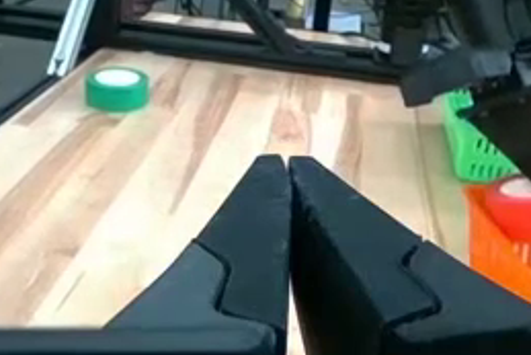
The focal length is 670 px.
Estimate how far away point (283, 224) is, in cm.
8.1
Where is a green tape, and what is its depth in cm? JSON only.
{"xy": [113, 85], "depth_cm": 63.4}
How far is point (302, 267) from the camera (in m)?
0.092
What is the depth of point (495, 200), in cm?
42.2
